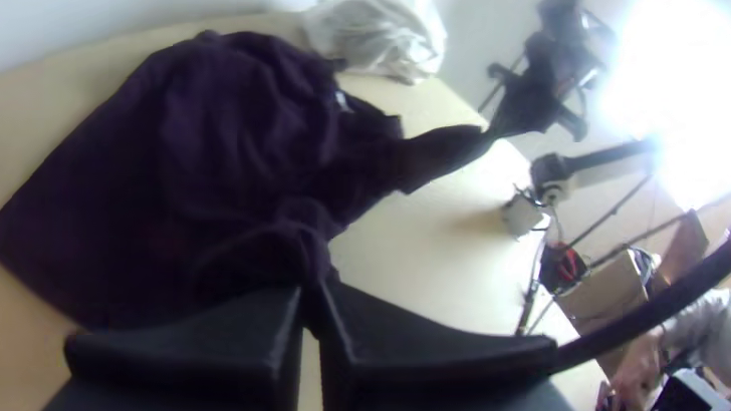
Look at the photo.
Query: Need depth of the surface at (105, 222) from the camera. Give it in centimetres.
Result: 25.9 cm.
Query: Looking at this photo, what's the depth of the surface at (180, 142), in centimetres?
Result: 35.0 cm.
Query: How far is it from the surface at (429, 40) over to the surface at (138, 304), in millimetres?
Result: 648 mm.
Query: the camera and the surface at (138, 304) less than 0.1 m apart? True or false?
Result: False.
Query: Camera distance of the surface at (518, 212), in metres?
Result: 0.581 m.
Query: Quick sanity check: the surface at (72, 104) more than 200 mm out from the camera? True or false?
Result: True.
